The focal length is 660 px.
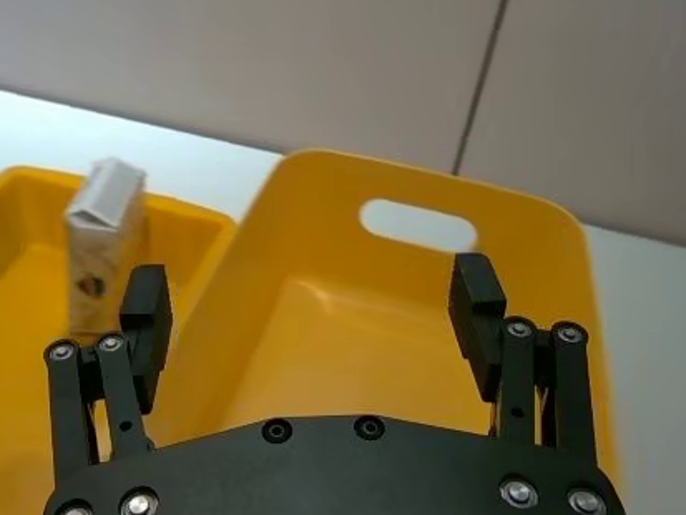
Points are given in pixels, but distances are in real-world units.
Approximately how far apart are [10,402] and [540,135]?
438 mm

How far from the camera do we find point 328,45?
1.747ft

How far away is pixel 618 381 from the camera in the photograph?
466mm

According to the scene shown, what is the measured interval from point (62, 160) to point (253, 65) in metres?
0.20

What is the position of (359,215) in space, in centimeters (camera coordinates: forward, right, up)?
(45.9, 1.1, 3.0)

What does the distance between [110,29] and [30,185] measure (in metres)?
0.19

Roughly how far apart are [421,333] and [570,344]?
32.0 centimetres

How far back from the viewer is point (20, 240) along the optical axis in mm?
478

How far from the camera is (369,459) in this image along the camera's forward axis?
0.11 metres

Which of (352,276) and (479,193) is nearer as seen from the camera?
(479,193)

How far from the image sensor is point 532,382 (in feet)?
0.51

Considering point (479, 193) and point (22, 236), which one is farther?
point (22, 236)

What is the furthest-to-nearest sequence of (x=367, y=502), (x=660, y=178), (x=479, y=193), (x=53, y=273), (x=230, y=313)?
(x=660, y=178) > (x=53, y=273) > (x=479, y=193) > (x=230, y=313) > (x=367, y=502)

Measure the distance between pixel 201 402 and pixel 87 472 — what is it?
0.819ft

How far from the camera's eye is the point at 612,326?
0.50 m

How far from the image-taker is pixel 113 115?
25.03 inches

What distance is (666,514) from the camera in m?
0.40

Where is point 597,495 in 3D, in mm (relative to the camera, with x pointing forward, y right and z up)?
(112, 41, -39)

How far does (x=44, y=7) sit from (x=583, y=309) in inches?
20.57

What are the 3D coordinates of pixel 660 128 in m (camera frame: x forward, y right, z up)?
(0.513, 0.241, 0.099)

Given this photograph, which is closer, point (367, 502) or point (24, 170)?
point (367, 502)

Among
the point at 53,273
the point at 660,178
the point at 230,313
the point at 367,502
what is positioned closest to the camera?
the point at 367,502

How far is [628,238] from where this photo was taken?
1.897 ft
